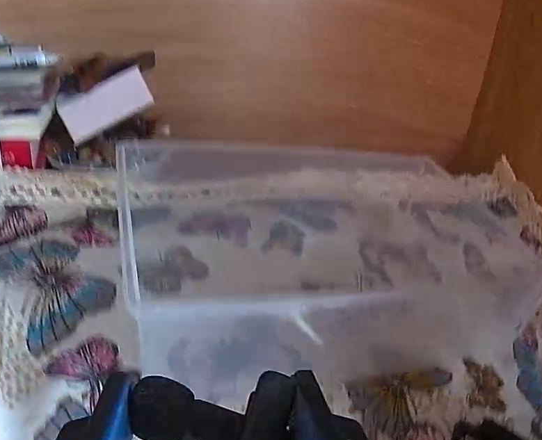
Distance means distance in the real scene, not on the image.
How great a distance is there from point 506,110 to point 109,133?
1.528 feet

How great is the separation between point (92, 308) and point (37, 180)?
0.381 ft

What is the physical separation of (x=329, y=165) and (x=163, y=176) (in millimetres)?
129

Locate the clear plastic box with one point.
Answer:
[282, 243]

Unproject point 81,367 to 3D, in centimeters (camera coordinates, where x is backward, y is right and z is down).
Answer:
(-19.4, -9.6, 7.5)

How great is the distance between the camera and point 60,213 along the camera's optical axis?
0.935 feet

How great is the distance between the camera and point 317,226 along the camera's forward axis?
0.364 meters

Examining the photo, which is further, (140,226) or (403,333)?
(140,226)

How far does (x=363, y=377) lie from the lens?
0.752 feet

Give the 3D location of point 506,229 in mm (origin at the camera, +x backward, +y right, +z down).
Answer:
(-448, 278, 3)

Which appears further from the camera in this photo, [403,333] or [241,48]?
[241,48]

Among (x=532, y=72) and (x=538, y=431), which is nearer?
(x=538, y=431)

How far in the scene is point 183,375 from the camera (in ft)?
0.682

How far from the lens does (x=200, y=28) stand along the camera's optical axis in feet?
1.220

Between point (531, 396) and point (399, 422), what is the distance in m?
0.119

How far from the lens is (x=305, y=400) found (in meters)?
0.097

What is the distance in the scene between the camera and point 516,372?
259mm

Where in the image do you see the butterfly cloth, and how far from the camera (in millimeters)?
(3, 327), 202 millimeters

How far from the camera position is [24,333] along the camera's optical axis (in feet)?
0.668
